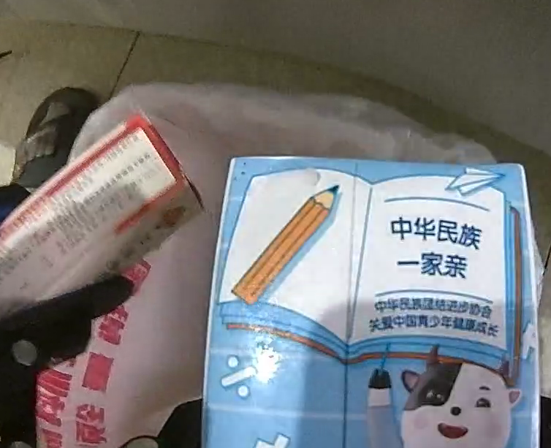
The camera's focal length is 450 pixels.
Is it the case that the spot at pixel x=20, y=156 is closer to the camera than the spot at pixel x=378, y=399? No
Is it the case that the spot at pixel x=131, y=329 is closer to the camera than the spot at pixel x=317, y=416? No
How far does the spot at pixel x=261, y=435 lie from the point of view of this shot (centimeters)? Tell me briefly. Looks like 7.4 cm.
Tell me the distance from the camera to the spot at pixel x=479, y=271. I need it in centimeters. Tell me briefly. 7.7 cm from the camera.
At what distance from the camera does the spot at pixel x=396, y=267 appear (centimeters)? Tell me briefly. 8.0 cm.
Find the real distance, not the image one, between the spot at pixel x=396, y=267 and the spot at pixel x=20, y=156. I need it in centimeters. Tell me briefly. That's roughly 46.4 cm.
Q: distance between the spot at pixel x=261, y=435 and the spot at pixel x=317, y=416 (centimeters)? Tell me briefly. Just about 1.1 cm.
